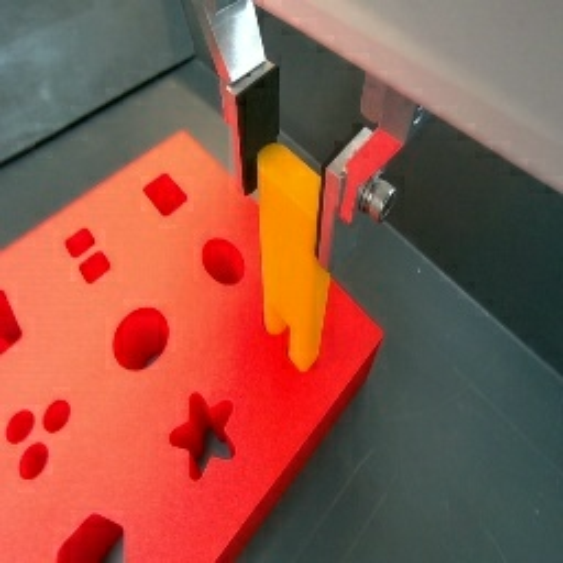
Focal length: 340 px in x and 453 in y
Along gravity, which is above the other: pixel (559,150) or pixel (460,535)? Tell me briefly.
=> The one that's higher is pixel (559,150).
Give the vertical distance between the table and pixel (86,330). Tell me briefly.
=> Pixel (86,330) is 0.049 m above the table.
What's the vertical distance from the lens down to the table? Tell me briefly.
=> The camera is 0.247 m above the table.
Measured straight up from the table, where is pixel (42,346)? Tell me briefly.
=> Pixel (42,346) is 0.049 m above the table.
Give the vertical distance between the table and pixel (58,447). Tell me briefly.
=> Measured up from the table, pixel (58,447) is at 0.049 m.
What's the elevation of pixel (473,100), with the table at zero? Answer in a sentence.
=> Relative to the table, the height of pixel (473,100) is 0.211 m.
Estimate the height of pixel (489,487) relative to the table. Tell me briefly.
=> Pixel (489,487) is 0.000 m above the table.
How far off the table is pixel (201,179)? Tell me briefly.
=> Measured up from the table, pixel (201,179) is at 0.049 m.
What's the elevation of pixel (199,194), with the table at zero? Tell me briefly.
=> Pixel (199,194) is 0.049 m above the table.
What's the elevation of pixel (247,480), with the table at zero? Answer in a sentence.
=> Relative to the table, the height of pixel (247,480) is 0.048 m.
